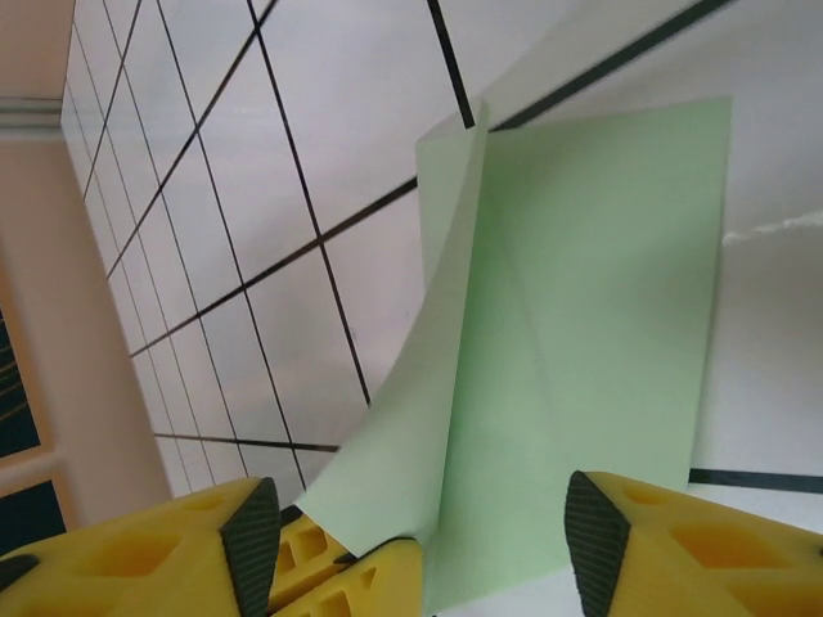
the sheet near (579, 321) lateral side:
right
